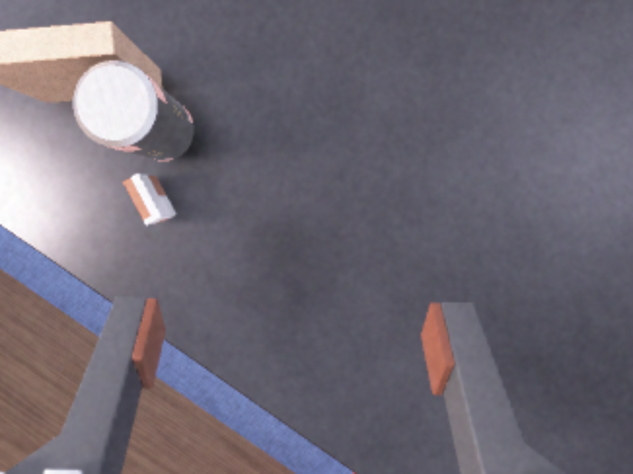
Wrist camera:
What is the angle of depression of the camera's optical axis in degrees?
85°
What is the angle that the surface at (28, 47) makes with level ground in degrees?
0°
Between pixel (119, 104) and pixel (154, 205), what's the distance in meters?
0.10 meters
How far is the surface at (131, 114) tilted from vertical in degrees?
90°
